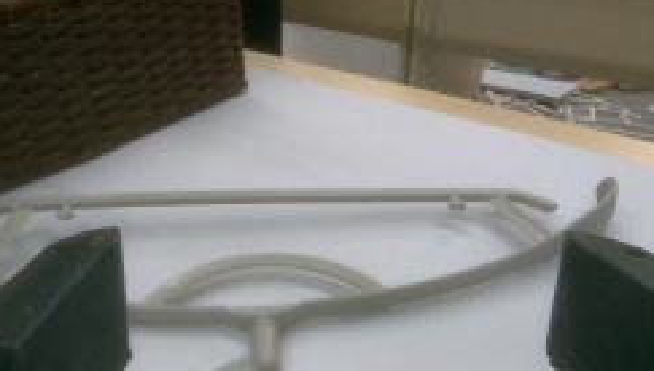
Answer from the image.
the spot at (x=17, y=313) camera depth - 3 in
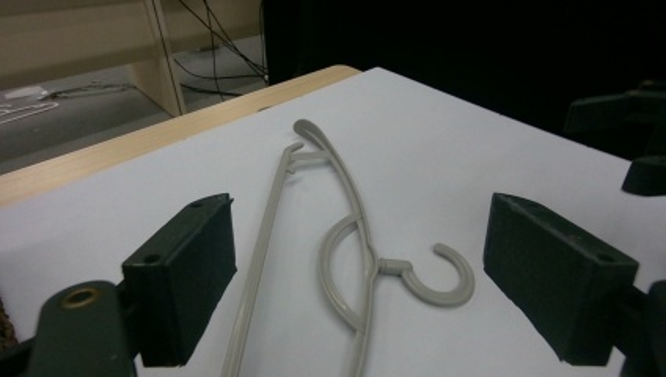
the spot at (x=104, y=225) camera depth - 12 in
